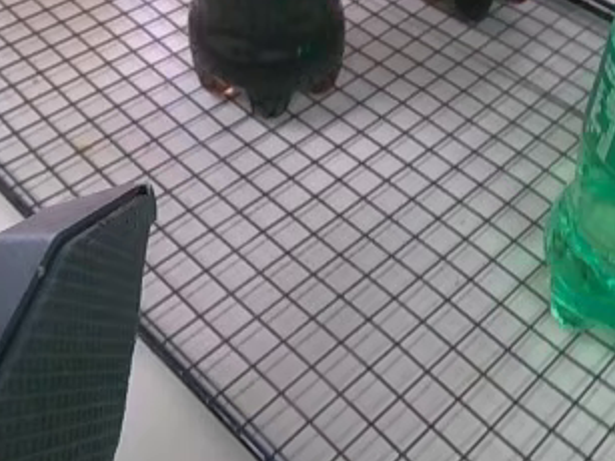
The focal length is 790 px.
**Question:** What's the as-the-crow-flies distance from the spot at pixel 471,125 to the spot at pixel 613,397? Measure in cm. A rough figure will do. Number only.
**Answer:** 13

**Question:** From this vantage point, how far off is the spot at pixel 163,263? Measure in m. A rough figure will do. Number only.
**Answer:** 0.27

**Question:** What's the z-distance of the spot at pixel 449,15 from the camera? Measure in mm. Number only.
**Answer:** 369

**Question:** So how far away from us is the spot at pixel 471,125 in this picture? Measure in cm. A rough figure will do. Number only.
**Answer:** 32

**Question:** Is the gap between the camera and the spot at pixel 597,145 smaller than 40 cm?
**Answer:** Yes.

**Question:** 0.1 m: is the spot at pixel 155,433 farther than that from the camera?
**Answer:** Yes.

